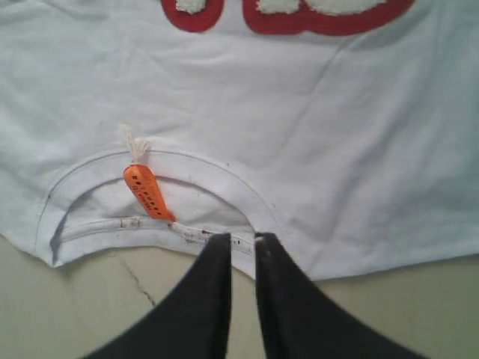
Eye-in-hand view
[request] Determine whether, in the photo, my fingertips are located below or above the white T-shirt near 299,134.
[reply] below
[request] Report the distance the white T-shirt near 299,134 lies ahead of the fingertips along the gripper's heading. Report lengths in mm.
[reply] 121
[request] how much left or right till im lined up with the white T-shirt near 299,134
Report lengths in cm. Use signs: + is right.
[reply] 3.7
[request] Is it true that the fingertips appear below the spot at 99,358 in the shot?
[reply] no
